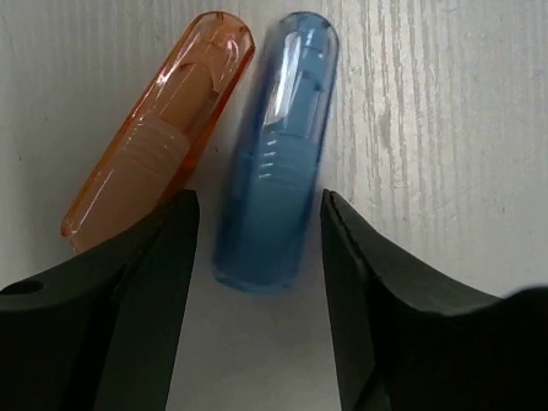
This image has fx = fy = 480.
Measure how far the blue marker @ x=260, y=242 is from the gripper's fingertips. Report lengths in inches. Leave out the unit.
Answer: 0.5
